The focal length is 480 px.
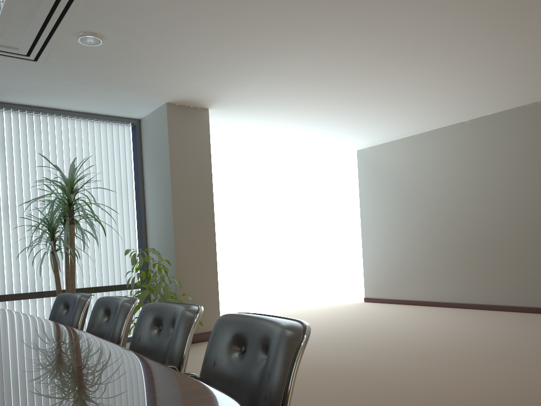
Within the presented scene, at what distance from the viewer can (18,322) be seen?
2.97 m

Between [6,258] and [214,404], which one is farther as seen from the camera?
[6,258]

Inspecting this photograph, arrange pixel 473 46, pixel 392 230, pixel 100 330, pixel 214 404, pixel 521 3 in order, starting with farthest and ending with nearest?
pixel 392 230, pixel 473 46, pixel 521 3, pixel 100 330, pixel 214 404

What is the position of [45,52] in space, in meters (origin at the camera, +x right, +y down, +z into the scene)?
(-2.03, -1.35, 4.52)

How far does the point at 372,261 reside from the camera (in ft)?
30.8

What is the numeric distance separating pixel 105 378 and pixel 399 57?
4.63 m

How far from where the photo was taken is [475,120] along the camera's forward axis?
778 cm

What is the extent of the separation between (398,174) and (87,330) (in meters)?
6.86

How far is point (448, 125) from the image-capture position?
817 cm

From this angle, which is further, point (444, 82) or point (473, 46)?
point (444, 82)

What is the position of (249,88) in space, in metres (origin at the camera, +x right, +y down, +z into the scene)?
(-0.24, -1.34, 5.81)

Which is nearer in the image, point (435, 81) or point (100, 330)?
point (100, 330)

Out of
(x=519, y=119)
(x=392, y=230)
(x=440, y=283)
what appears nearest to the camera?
(x=519, y=119)

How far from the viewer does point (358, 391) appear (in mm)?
3568

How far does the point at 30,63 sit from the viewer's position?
4.73 meters

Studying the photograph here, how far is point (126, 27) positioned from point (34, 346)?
9.74 feet

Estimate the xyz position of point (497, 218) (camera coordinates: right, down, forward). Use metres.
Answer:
(3.49, 0.24, 7.42)

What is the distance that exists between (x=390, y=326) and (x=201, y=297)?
260 cm

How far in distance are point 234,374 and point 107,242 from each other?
507 centimetres

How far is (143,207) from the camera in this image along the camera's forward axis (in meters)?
6.69

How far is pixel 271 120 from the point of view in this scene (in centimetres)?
727

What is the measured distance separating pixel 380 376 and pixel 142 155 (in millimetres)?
4461

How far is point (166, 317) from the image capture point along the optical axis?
2.54 metres
